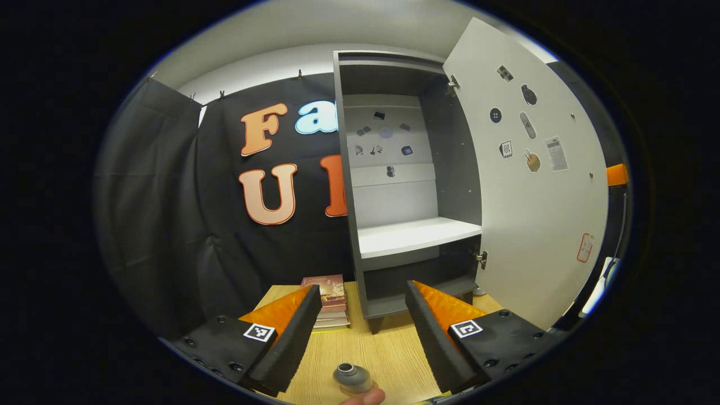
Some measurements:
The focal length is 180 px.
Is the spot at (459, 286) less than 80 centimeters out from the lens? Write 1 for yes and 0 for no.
1
